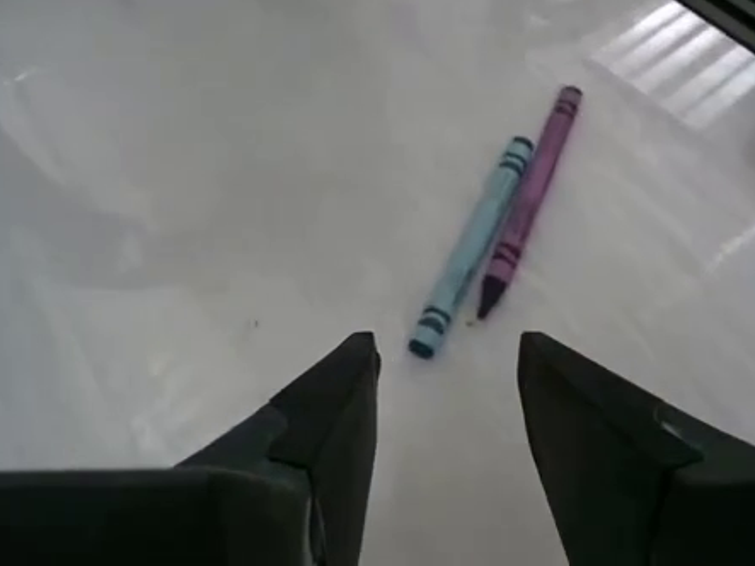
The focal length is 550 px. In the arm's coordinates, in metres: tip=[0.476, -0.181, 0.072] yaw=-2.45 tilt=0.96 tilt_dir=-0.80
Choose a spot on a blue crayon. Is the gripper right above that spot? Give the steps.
Blue crayon: at (469, 253)
Spot straight below the gripper: (456, 444)
Error right in the image ≈ 0.008 m
Error up in the image ≈ 0.056 m
Image right, in the arm's axes = (cos(yaw), sin(yaw)) = (cos(-2.45), sin(-2.45)) = (-0.770, -0.638)
Image up, in the arm's axes = (-sin(yaw), cos(yaw)) = (0.638, -0.770)
Move = error right * image right + error up * image up = 0.008 * (-0.770, -0.638) + 0.056 * (0.638, -0.770) = (0.030, -0.048) m
New position = tip + move = (0.476, -0.181) + (0.030, -0.048) = (0.506, -0.229) m
Distance to move = sqrt(0.030^2 + (-0.048)^2) = 0.057 m
Lined up (within 0.02 m)? 0.057 >= 0.02, so no
